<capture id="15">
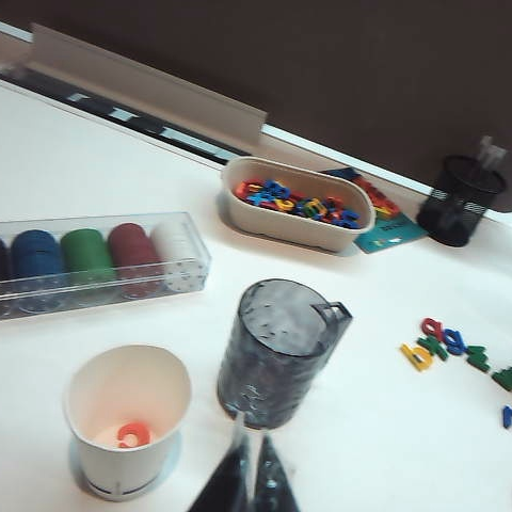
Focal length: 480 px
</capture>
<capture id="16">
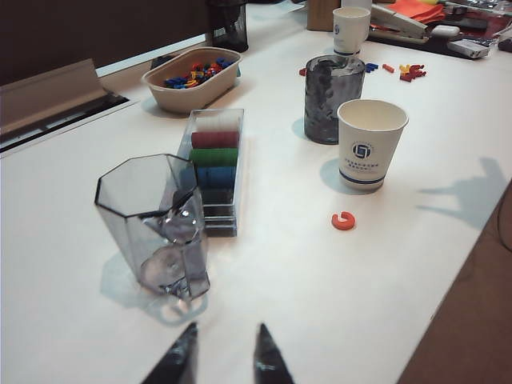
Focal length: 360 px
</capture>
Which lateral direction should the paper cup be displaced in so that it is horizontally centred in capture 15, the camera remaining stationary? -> right
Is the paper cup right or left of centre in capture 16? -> right
